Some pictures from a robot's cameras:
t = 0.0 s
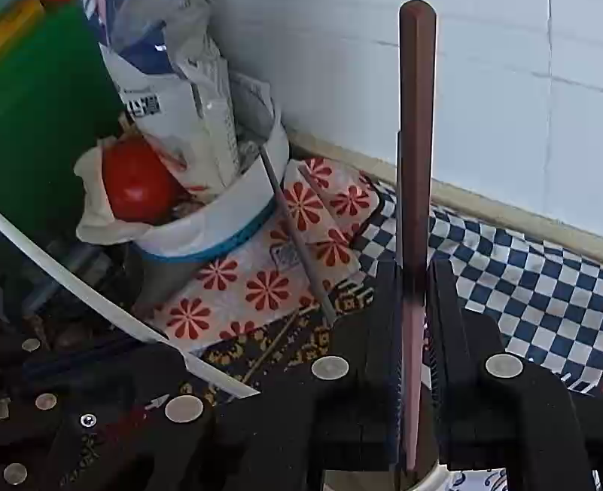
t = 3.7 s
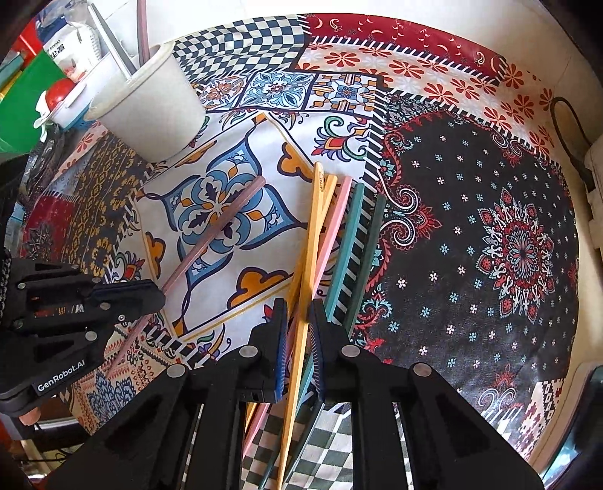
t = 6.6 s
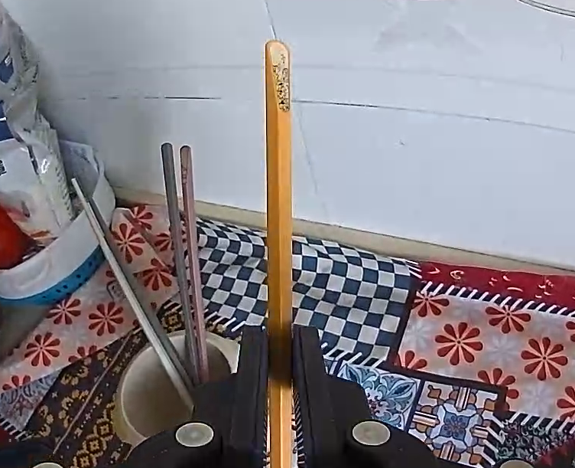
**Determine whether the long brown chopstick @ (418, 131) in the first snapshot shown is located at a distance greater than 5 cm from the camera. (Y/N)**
Y

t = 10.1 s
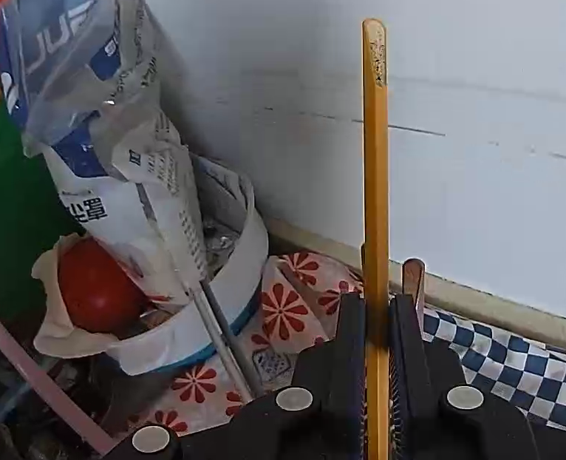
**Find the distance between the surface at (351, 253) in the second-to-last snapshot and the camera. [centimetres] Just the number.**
40.6

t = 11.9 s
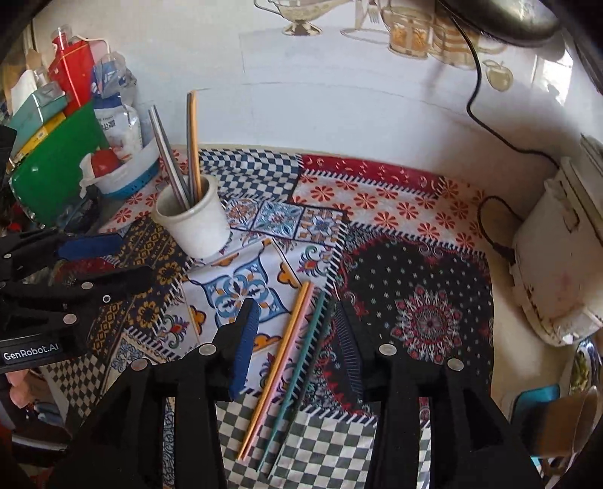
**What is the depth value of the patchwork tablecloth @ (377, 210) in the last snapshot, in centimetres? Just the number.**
35.2

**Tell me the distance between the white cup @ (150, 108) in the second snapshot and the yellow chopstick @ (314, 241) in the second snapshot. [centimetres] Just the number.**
16.3

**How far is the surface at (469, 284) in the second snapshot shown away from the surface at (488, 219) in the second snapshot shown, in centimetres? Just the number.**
5.3

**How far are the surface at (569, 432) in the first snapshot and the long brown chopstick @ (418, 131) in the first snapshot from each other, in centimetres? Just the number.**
6.5

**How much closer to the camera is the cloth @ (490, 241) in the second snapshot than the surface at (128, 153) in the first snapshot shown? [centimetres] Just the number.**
25.8

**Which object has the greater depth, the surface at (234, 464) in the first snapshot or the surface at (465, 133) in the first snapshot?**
surface at (465, 133) in the first snapshot

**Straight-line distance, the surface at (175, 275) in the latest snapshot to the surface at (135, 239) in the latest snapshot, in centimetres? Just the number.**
14.0

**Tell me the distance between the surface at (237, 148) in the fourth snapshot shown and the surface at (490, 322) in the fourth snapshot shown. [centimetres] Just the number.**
23.1

